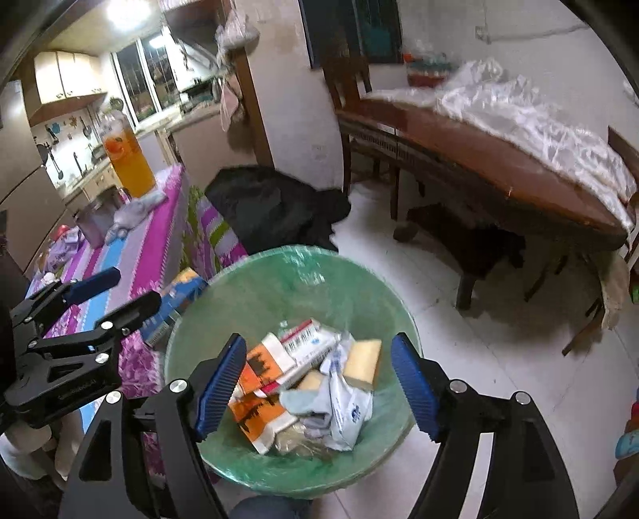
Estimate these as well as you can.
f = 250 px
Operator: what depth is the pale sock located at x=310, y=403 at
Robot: ~250 millimetres
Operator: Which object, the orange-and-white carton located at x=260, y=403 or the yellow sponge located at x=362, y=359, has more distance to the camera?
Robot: The orange-and-white carton
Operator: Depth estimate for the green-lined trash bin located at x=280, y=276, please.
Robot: ~289 millimetres
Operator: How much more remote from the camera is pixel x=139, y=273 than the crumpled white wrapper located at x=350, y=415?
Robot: ~85 millimetres
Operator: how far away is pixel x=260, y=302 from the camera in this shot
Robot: ~313 millimetres
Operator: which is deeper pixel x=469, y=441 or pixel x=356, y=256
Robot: Pixel x=356, y=256
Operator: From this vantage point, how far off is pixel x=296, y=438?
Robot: ~266 millimetres
